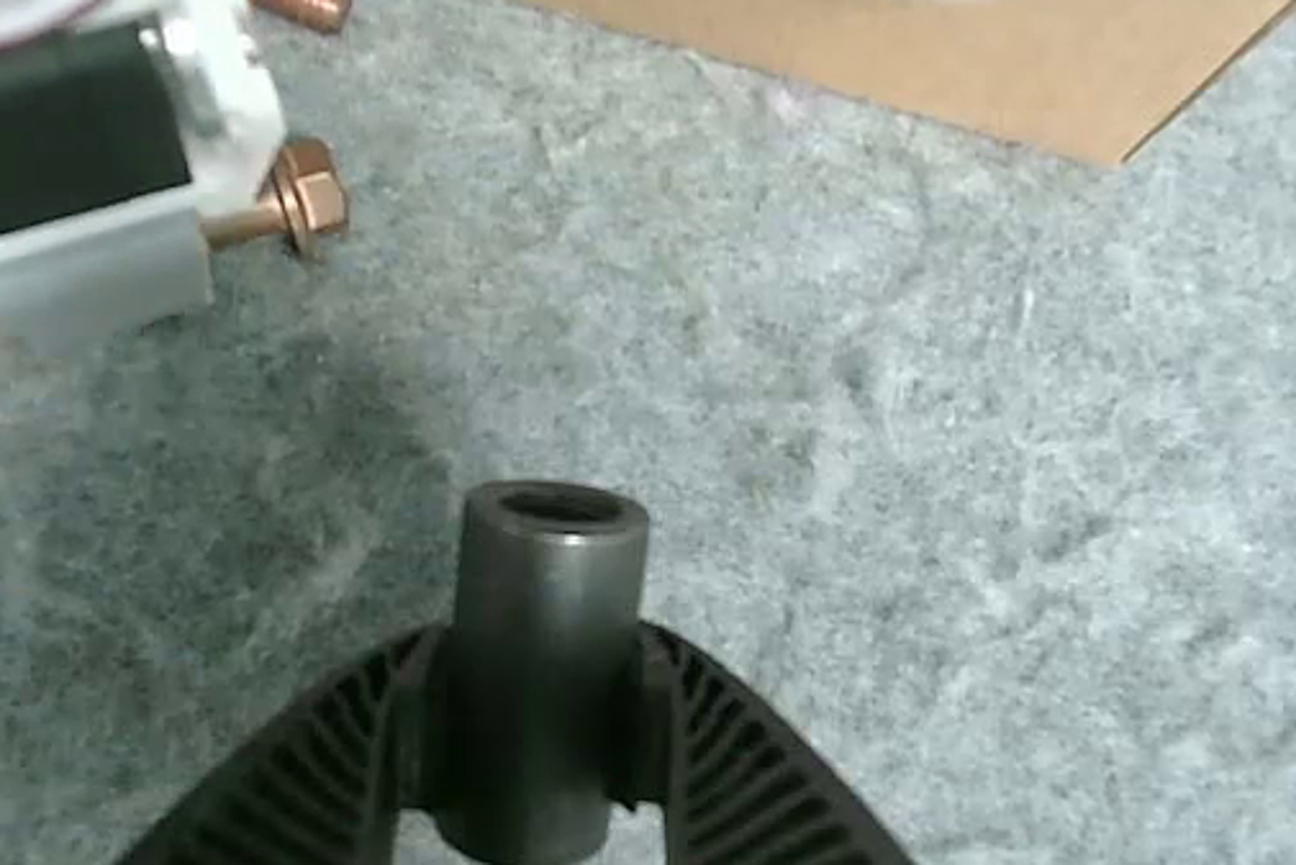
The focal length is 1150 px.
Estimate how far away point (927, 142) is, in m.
0.22
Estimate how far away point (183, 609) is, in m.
0.17
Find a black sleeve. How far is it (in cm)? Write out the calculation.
Pixel: (545, 578)
Endpoints: (431, 666), (641, 685)
Size in pixels = √((641 - 431)² + (685 - 666)²) = 211 px
Actual size ≈ 2.1 cm
Distance = focal length × actual size / size in pixels = 1150 × 2.1 / 211 = 11.4 cm
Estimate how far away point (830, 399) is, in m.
0.20
